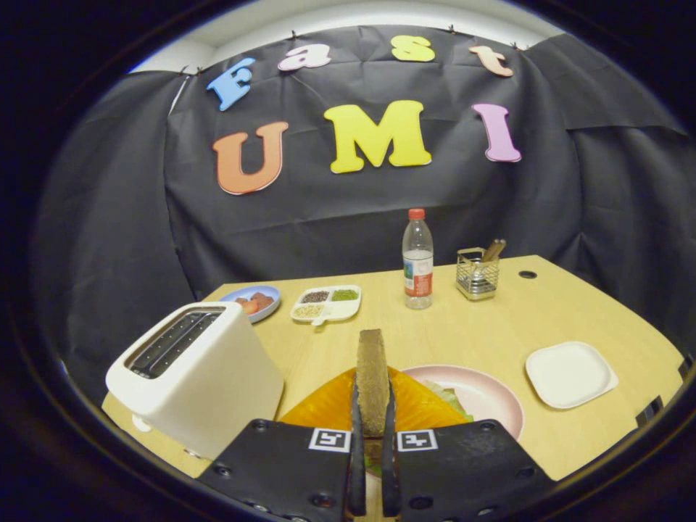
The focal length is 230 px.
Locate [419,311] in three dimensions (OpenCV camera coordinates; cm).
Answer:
(15.0, 12.4, 47.0)

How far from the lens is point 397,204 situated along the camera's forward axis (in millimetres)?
759

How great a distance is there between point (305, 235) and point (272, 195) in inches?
8.26

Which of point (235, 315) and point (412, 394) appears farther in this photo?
point (235, 315)

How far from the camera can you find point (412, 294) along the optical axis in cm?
47.4

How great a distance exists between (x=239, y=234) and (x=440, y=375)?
813 mm

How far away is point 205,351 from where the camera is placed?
165mm

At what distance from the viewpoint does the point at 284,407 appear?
0.826ft

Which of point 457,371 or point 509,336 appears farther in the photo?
point 509,336

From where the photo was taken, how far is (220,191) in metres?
0.767

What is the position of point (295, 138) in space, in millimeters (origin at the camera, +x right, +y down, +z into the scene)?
(-207, -500, 716)

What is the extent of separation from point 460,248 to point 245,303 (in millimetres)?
740

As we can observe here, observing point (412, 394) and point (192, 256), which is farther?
point (192, 256)

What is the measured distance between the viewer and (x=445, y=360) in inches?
12.01

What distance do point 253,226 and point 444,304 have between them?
2.274 ft

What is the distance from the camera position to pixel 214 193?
768 mm

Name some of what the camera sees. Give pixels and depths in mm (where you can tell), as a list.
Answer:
- white square tray [570, 373]
- water bottle [417, 262]
- white toaster [198, 373]
- wooden table [549, 312]: 349 mm
- pink plate [491, 395]: 199 mm

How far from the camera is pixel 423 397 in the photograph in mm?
90
